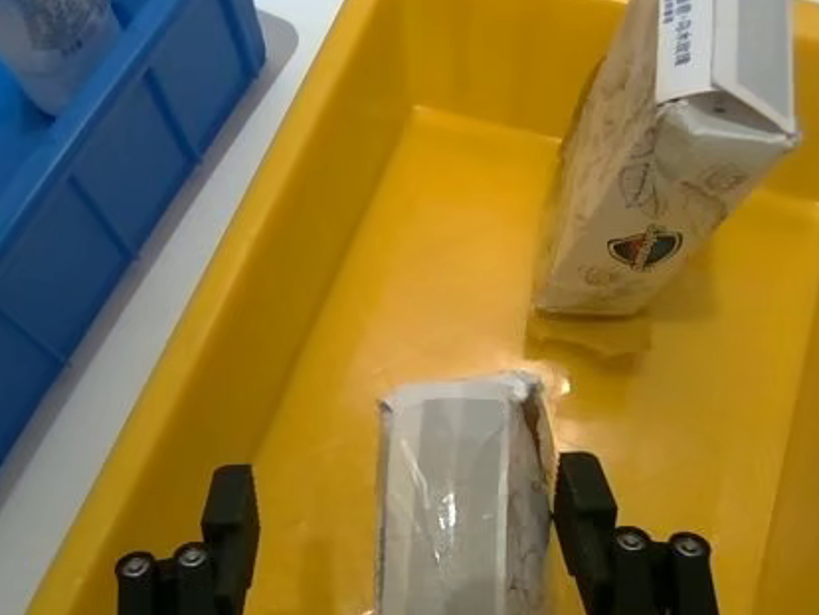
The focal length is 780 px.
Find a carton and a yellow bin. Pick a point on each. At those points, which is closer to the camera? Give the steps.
Carton: at (463, 527), depth ~ 14.6 cm
Yellow bin: at (768, 388), depth ~ 24.7 cm
Comparison: 14.6 < 24.7
Answer: carton
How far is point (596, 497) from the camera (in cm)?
14.2
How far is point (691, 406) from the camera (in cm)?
24.7
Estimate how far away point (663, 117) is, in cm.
16.8
